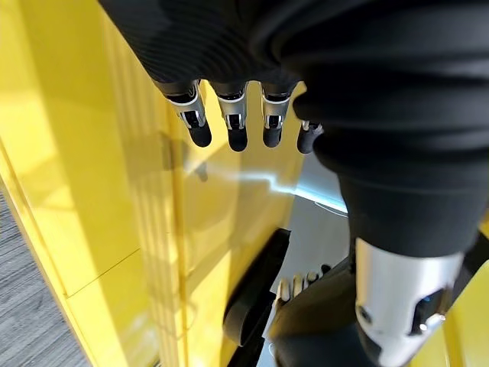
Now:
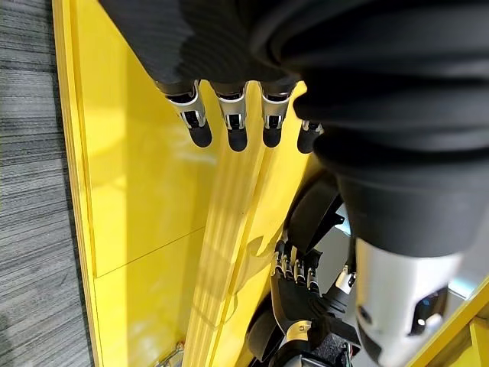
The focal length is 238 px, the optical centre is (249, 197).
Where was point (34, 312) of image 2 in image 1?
[18, 338]
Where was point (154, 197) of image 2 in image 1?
[111, 205]
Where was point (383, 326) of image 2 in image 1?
on the gripper
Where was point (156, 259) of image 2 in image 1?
[130, 265]
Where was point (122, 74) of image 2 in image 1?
[34, 83]
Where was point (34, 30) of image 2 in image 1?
out of view
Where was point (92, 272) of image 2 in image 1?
[62, 293]
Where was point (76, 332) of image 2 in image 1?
[68, 346]
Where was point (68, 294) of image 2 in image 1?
[49, 314]
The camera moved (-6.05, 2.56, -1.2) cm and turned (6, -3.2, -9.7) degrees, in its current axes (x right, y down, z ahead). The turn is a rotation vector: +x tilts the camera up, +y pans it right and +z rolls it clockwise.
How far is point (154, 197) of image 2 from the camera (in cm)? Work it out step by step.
Match in image 1: (111, 205)
Lens distortion: small
Corrected for the turn = (111, 205) rotated by (-6, 3.2, 9.7) degrees = (126, 208)
Shift in x = 126 - 154 = -28 px
Pixels from centre = 126 - 249 = -123 px
Depth = (focal length * move right - pixels from centre * move ahead) / shift = (238 * (-6.05) - (-123) * (-1.2)) / (-28) = (-1439.9 - 147.6) / (-28) = -1587.5 / (-28) = 56.7 cm
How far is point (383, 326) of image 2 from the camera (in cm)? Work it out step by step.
Match in image 1: it moves with the camera, so can't triangulate
Depth by eye ~ 8.9 cm
